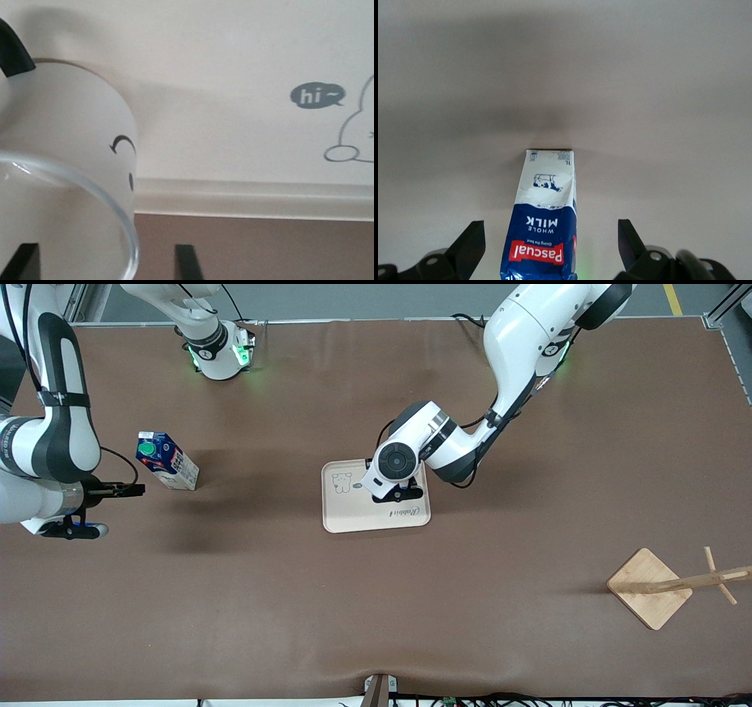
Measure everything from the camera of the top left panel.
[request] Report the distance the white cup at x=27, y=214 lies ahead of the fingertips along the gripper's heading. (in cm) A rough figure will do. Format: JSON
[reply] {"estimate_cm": 5}
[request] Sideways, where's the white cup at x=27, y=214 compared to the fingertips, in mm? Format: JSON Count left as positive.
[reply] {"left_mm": 44}
